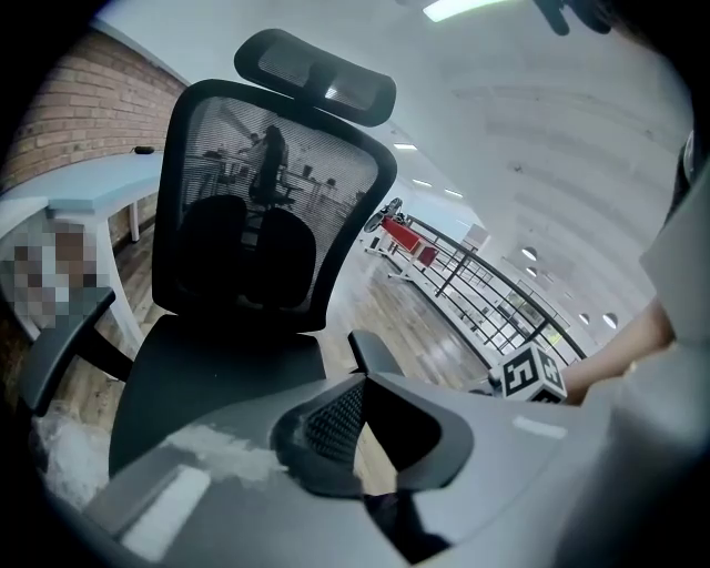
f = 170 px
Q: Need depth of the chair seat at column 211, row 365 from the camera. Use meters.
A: Approximately 0.29 meters.
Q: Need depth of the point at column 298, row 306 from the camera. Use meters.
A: Approximately 0.44 meters.
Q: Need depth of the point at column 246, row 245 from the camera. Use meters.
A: Approximately 0.31 meters.
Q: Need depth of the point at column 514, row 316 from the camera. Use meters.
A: Approximately 1.91 meters.
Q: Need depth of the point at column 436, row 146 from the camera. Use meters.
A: Approximately 2.18 meters.
